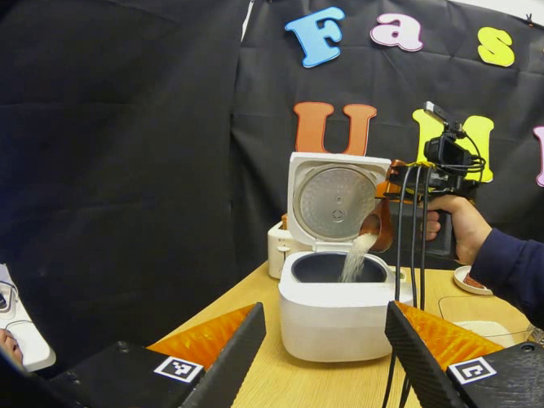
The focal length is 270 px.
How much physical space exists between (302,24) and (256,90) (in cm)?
42.6

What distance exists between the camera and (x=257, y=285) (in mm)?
706

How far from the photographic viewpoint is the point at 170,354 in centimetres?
8.7

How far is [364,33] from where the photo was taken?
2.712 feet

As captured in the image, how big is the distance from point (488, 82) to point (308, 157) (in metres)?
0.92

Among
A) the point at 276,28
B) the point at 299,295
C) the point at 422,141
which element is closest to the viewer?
the point at 299,295

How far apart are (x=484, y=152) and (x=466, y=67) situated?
1.406 feet

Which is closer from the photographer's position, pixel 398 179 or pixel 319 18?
pixel 398 179

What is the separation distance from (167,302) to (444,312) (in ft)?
3.04

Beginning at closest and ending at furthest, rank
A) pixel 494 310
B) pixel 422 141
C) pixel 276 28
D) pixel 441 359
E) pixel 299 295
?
pixel 441 359 < pixel 299 295 < pixel 494 310 < pixel 422 141 < pixel 276 28

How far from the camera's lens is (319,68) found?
0.91 meters

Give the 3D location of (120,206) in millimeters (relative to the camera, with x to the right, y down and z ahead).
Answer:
(-512, 13, 757)

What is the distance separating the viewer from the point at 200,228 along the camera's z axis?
97.0 centimetres

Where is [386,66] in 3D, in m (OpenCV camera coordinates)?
(0.422, -0.630, 0.827)

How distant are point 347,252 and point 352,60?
855 mm

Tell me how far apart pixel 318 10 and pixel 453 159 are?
109.8cm

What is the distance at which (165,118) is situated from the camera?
2.678 ft

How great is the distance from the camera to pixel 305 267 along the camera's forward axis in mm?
535

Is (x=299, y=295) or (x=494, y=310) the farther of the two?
(x=494, y=310)

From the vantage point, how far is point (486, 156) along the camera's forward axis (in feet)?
2.38

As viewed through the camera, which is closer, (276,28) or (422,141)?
(422,141)

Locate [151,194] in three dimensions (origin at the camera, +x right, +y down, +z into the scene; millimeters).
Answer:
(-421, -31, 828)

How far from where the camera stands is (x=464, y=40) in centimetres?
66.5
